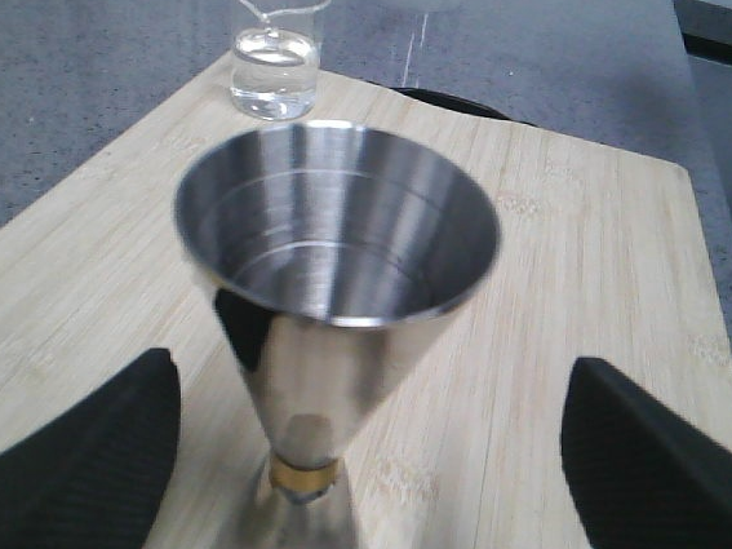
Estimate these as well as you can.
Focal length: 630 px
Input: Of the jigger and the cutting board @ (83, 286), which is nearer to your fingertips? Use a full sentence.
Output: Of the jigger and the cutting board, the manipulator's fingertips sit nearer to the jigger.
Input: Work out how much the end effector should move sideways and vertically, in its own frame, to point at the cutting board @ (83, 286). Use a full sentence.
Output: It's 10.2 cm to the left and 3.1 cm down in the gripper's frame.
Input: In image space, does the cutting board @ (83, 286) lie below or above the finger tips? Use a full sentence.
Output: In the picture, the cutting board @ (83, 286) is above the finger tips.
